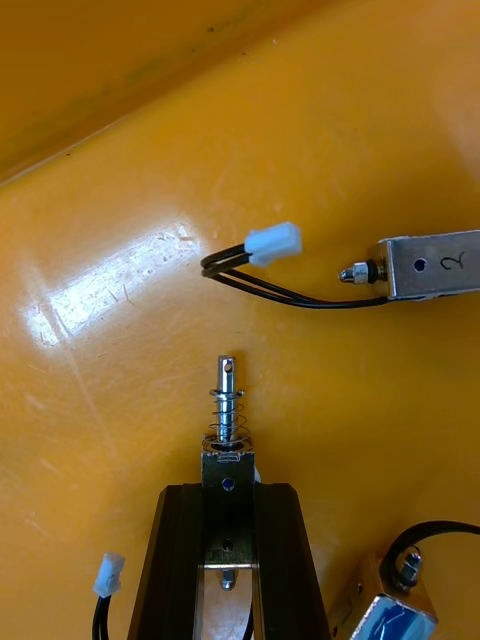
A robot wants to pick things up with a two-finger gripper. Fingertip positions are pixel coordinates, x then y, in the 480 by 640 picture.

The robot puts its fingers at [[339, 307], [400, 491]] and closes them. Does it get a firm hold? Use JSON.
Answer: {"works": false, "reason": "misses"}

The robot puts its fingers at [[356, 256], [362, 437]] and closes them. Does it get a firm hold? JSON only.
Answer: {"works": false, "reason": "misses"}

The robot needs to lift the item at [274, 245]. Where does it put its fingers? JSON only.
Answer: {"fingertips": [[234, 202], [257, 320]]}

